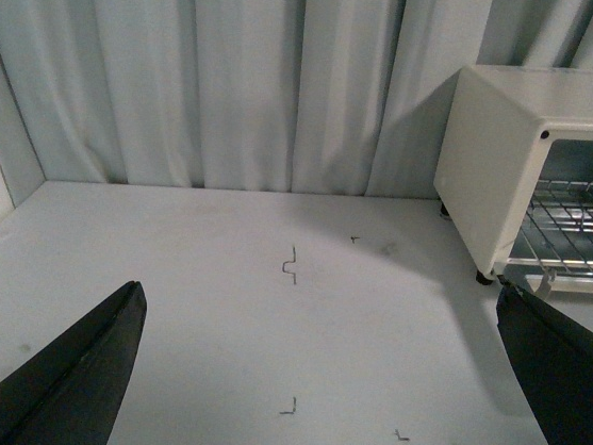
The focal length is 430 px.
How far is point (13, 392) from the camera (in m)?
0.07
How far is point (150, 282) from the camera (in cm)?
46.7
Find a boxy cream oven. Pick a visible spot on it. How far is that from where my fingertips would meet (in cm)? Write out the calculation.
Where the fingertips would meet: at (311, 285), depth ≈ 10.2 cm
Boxy cream oven: at (526, 170), depth ≈ 38.3 cm
Forward = object depth - fingertip depth = 38.3 - 10.2 = 28.1 cm
Right of the fingertips ≈ 22.0 cm
Down from the fingertips ≈ -4.4 cm
Total distance = √(forward² + right² + down²) = √(28.1² + 22.0² + (-4.4)²) = 36.0 cm
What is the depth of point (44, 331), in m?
0.40
